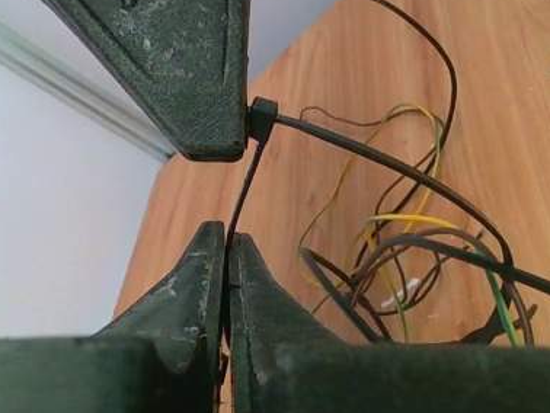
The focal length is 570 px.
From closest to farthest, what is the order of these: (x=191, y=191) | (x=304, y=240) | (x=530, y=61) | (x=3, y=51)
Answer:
(x=530, y=61) → (x=304, y=240) → (x=191, y=191) → (x=3, y=51)

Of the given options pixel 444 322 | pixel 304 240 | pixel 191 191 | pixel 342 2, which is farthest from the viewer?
pixel 191 191

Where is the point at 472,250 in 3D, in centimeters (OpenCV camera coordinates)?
(9.5, 2.1, 28.5)

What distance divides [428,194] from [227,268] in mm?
234

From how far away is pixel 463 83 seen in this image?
352mm

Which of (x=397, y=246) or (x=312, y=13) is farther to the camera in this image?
(x=312, y=13)

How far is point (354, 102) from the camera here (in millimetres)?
448

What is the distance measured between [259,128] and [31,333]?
22.41 inches

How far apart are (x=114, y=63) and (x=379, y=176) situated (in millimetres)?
283

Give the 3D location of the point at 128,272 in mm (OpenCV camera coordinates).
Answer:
(-178, 80, 685)

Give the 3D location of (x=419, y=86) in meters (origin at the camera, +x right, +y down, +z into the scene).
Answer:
(0.097, -0.081, 0.388)

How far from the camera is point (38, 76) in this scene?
2.475 ft

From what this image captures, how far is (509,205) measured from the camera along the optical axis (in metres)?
0.280

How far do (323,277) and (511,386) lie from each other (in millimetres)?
314

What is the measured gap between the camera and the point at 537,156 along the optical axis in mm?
280

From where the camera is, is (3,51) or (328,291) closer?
(328,291)

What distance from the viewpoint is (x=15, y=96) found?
0.727 meters

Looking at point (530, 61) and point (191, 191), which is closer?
point (530, 61)

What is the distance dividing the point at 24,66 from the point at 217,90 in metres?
0.737

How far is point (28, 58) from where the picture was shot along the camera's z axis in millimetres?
744

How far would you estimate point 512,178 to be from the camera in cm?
28.6

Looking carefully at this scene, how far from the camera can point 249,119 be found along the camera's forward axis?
114 mm

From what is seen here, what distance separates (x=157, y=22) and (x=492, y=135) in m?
0.245
